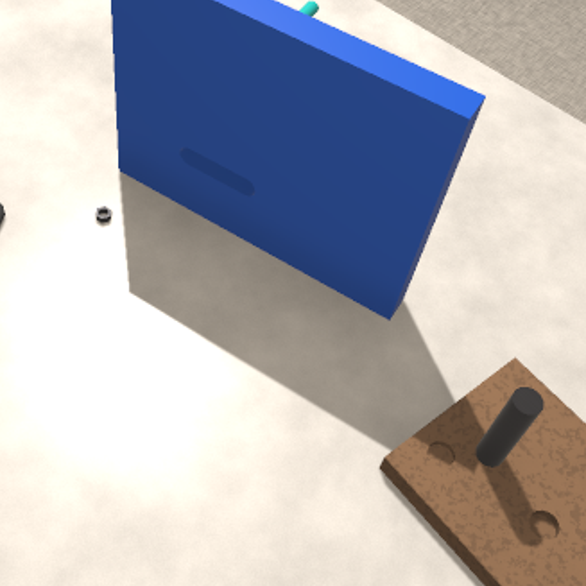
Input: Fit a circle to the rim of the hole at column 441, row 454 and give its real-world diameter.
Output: approx. 1.5 cm
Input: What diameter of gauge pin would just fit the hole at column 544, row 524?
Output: approx. 1.6 cm
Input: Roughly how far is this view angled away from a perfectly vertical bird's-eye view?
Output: approx. 36 deg
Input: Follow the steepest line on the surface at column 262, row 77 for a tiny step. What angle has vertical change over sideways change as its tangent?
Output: approx. 90 deg
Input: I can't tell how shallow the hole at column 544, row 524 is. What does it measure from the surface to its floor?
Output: approx. 0.6 cm
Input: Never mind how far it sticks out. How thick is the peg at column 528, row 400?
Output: approx. 1.5 cm
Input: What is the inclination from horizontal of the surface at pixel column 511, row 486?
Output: approx. 0 deg
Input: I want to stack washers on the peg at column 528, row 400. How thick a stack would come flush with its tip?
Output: approx. 6.1 cm
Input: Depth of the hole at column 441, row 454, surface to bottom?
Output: approx. 0.4 cm
